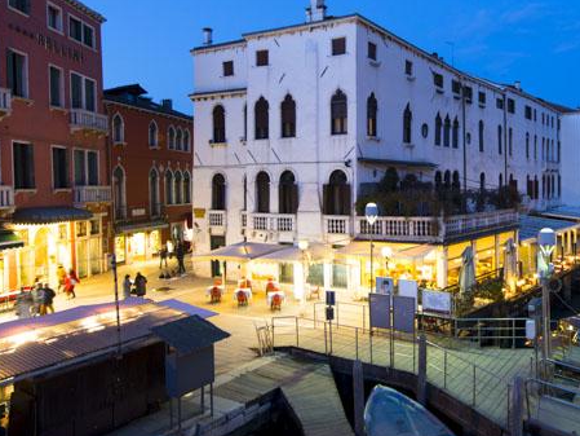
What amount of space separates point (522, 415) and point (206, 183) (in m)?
20.7

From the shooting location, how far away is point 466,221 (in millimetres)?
21248

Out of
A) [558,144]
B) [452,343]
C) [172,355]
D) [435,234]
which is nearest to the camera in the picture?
[172,355]

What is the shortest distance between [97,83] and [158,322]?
62.8ft

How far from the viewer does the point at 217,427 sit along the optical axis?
1228cm

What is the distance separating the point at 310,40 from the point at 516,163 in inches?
819

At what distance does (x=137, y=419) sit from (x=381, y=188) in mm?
13153

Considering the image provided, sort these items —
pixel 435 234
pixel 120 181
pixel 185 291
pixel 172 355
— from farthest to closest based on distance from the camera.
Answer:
pixel 120 181
pixel 185 291
pixel 435 234
pixel 172 355

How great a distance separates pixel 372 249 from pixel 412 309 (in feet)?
17.7

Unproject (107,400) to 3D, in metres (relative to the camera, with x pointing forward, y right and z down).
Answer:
(11.97, -3.43, 3.57)

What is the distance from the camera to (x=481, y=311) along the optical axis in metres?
19.5

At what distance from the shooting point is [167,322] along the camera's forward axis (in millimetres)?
12505

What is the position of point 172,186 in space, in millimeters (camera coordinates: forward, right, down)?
(36382, -6934, -1975)

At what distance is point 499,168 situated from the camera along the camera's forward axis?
1371 inches

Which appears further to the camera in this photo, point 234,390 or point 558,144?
point 558,144

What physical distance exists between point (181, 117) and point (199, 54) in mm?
8390

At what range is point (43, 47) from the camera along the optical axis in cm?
2468

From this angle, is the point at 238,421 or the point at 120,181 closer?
the point at 238,421

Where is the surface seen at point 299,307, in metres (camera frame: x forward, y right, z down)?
(21.52, 0.48, 3.38)

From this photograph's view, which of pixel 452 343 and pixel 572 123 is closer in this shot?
pixel 452 343

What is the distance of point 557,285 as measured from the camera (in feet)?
86.6

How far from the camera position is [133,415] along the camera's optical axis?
12583 mm

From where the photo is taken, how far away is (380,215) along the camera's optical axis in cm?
2156
